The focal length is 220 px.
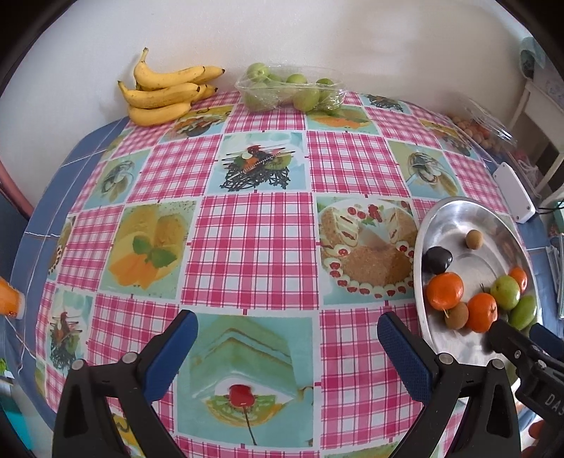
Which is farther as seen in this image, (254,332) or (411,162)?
(411,162)

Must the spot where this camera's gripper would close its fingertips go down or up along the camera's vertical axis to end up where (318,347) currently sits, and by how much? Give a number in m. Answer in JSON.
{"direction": "down", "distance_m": 0.045}

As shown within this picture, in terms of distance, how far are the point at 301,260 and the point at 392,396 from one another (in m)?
0.15

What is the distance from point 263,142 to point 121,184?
0.23 meters

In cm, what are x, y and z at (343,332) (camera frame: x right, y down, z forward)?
(4.7, 6.9, 16.4)

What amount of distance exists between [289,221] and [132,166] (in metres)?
0.28

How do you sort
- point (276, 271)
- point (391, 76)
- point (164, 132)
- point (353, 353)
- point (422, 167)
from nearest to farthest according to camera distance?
1. point (353, 353)
2. point (276, 271)
3. point (422, 167)
4. point (164, 132)
5. point (391, 76)

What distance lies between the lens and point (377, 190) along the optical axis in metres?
0.23

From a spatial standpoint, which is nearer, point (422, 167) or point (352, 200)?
point (352, 200)

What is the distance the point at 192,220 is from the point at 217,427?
202mm

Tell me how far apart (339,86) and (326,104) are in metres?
0.04

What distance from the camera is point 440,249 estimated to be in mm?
172

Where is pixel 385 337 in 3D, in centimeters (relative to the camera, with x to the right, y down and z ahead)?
(5.0, 4.5, 9.4)

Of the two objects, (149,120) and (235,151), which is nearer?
(235,151)

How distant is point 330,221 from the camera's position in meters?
0.21

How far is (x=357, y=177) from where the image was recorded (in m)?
0.24

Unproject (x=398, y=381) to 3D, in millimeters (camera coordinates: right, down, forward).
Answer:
(94, 112, 139)

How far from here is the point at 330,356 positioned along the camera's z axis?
15.4 cm

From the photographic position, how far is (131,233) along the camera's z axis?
211 millimetres

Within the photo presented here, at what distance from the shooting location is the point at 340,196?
0.23 m

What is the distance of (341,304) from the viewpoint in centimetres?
17.4

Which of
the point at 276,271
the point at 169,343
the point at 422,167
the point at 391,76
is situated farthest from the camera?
the point at 391,76

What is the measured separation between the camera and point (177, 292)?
17.9 cm

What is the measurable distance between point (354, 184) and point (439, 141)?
24.4cm

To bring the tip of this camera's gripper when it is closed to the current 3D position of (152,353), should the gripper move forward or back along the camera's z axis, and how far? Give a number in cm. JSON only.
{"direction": "back", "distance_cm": 6.6}

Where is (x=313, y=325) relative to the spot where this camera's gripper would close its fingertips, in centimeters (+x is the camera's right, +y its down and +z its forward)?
(2.2, 2.8, 3.7)

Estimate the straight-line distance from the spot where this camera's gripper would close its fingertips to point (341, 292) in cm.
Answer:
6.9
